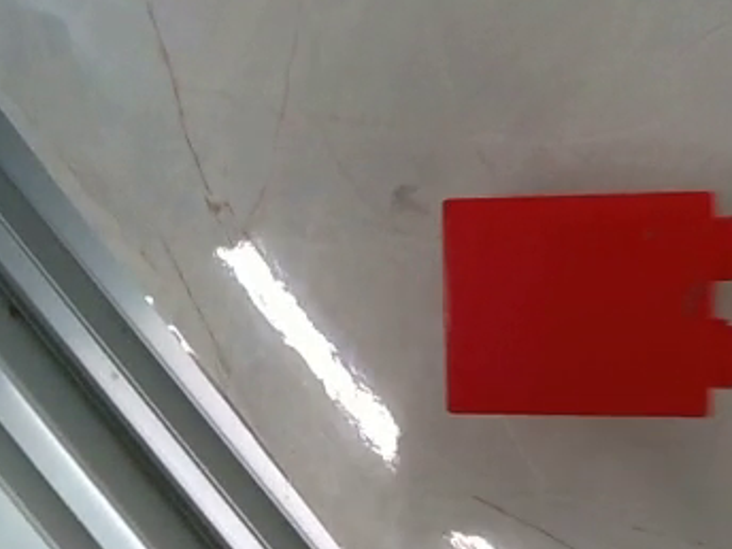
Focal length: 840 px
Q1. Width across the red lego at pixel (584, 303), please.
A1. Around 1.5 in.

